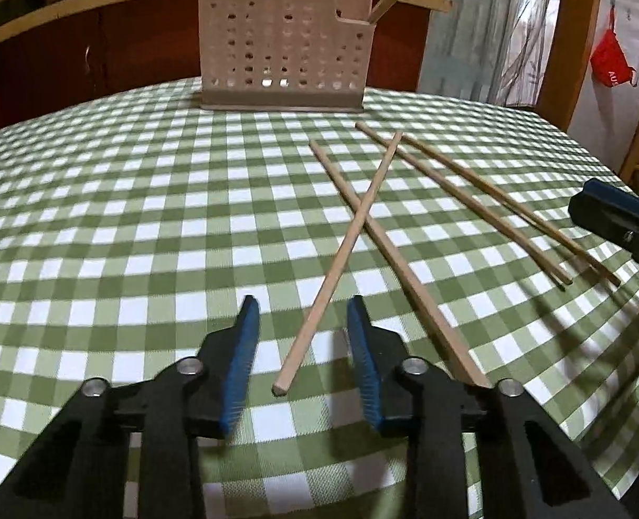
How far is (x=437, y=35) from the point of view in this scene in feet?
4.183

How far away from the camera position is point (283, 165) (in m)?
0.234

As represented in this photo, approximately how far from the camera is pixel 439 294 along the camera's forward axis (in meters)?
0.159

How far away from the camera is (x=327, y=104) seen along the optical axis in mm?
320

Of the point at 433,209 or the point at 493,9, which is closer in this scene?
the point at 433,209

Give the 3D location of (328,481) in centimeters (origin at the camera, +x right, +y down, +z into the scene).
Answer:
(0.4, 7.8, 9.3)

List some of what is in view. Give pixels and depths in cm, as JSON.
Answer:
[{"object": "green checked tablecloth", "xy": [95, 213], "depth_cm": 17.4}, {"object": "perforated beige holder", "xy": [284, 45], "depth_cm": 26.5}]

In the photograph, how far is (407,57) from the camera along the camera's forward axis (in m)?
0.625

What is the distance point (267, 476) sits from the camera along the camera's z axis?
93 mm

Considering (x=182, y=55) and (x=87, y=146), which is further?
(x=182, y=55)

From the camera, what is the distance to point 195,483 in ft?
0.159

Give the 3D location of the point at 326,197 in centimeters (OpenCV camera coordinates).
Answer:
(0.4, -4.1, 21.0)

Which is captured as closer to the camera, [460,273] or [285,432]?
[285,432]

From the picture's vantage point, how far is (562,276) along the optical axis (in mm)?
171

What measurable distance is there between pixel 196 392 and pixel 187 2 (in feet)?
2.249

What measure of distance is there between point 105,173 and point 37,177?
3.19 inches

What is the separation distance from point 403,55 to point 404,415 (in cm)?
76.7

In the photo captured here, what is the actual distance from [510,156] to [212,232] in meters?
0.326
